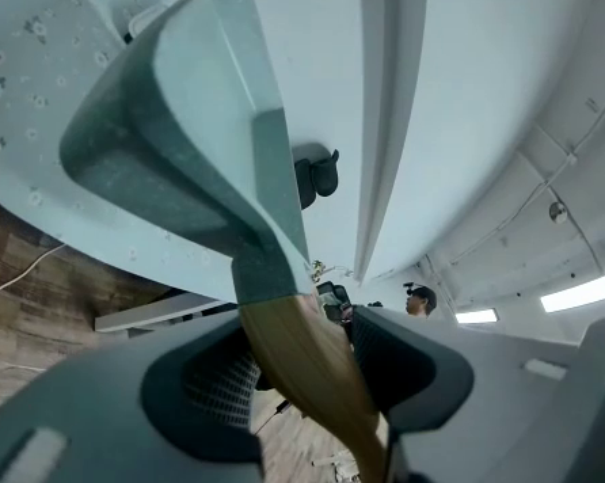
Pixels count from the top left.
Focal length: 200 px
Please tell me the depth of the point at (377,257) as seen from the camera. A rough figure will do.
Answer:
103 inches
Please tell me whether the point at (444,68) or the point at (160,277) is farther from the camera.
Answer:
The point at (444,68)
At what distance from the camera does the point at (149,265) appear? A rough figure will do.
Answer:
7 inches
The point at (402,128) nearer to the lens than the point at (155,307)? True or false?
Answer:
False
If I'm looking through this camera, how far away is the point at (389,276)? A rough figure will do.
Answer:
178 inches
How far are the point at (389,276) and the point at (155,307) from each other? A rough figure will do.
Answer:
185 inches
